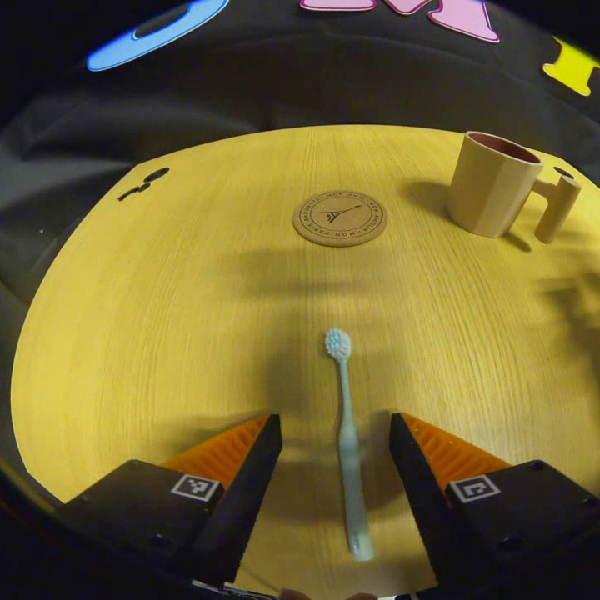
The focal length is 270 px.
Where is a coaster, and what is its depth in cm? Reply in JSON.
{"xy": [339, 218], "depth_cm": 25.2}
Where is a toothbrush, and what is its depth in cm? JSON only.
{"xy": [347, 442], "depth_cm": 13.6}
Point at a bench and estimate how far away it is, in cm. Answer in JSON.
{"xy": [155, 317], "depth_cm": 19.5}
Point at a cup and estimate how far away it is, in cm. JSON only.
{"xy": [493, 183], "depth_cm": 17.4}
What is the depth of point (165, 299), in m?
0.205
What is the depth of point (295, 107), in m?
0.370
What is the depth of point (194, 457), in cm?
8.4
